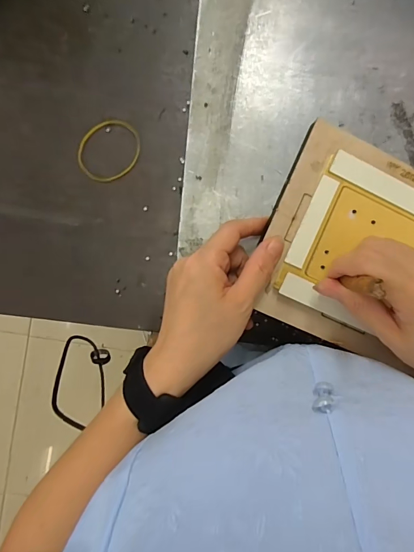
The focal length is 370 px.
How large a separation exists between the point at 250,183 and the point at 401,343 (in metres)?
0.176

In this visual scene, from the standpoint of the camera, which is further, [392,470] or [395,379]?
[395,379]

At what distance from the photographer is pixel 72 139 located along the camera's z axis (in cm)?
35.0

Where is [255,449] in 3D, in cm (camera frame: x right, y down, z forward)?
(2.7, 9.4, 19.9)

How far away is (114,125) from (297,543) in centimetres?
34.3

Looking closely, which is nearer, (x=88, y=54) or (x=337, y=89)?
(x=337, y=89)

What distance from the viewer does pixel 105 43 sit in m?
0.350

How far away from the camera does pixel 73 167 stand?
35.1 cm

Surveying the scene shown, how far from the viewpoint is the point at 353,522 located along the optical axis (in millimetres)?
164

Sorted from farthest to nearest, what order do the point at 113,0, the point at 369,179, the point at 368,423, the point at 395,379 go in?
the point at 113,0, the point at 369,179, the point at 395,379, the point at 368,423

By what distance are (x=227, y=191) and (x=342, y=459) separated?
0.724 feet

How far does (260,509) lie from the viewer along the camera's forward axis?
0.581 ft

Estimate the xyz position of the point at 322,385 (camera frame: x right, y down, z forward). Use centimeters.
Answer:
(7.5, 7.1, 23.3)

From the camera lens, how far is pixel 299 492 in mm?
180

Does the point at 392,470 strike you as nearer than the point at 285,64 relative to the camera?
Yes

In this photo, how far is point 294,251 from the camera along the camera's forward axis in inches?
11.07

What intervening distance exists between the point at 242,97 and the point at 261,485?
0.293m

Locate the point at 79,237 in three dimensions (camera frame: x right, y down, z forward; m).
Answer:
(-0.118, -0.036, 0.355)

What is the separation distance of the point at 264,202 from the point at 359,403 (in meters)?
0.179

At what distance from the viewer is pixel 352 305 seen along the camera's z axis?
9.84 inches

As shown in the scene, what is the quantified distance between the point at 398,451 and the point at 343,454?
2.9 cm

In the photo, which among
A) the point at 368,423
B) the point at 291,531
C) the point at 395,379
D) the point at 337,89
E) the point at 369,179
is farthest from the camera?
the point at 337,89

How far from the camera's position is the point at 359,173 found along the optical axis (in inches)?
10.92
